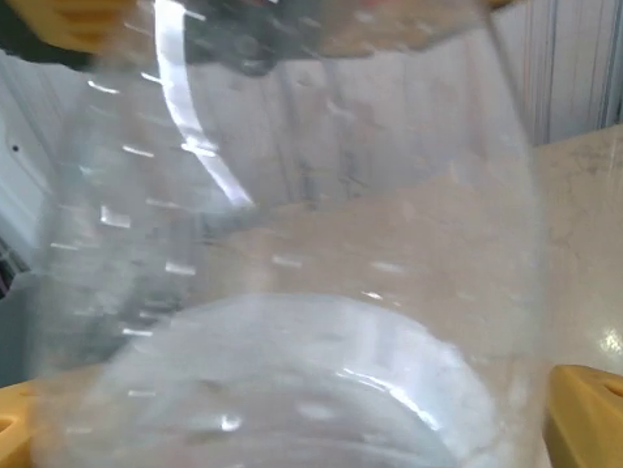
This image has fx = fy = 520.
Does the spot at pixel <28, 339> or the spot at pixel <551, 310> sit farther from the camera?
the spot at pixel <28, 339>
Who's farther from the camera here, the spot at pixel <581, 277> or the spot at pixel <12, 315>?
the spot at pixel <12, 315>
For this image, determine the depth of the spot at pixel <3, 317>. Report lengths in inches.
about 29.0 inches
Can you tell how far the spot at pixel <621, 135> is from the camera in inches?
about 30.0 inches
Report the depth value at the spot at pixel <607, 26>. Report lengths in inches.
about 29.3 inches
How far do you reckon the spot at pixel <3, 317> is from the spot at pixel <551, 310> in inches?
about 28.1 inches
